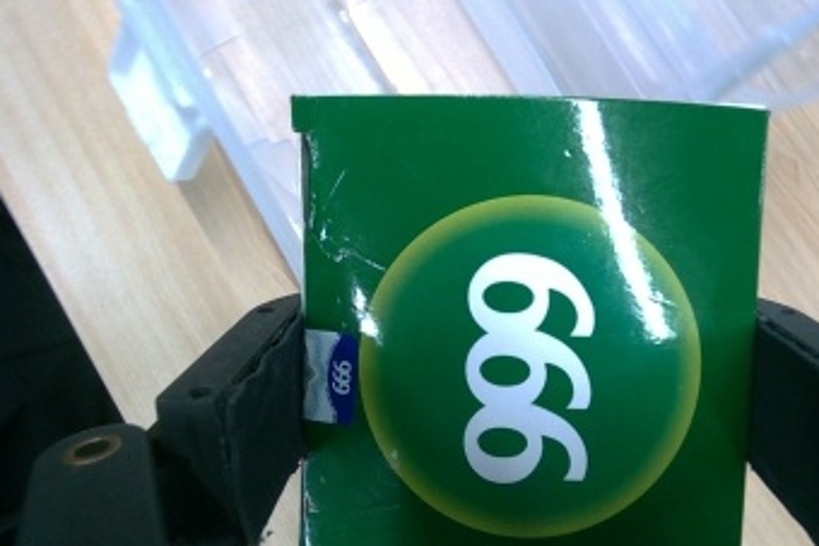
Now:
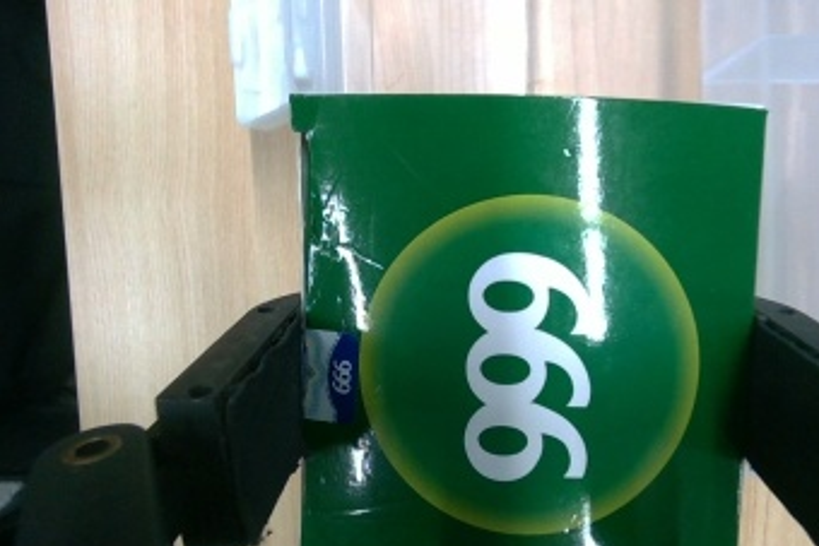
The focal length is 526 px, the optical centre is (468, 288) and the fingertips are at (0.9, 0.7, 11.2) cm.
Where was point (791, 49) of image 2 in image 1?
out of view
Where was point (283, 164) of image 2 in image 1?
[226, 208]
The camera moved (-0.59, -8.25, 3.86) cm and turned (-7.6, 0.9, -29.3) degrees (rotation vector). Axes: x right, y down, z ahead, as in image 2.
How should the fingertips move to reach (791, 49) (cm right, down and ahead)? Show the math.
Same point in image 1: out of view, so can't triangulate
Depth by eye ≈ 26.6 cm
Right of the camera ≈ 16.5 cm
Down from the camera ≈ -12.3 cm
From the fingertips = (right, down, depth) − fingertips = (16.5, -12.3, 26.6) − (0.9, 0.7, 11.2) = (15.6, -13.0, 15.4) cm
Between the fingers? no
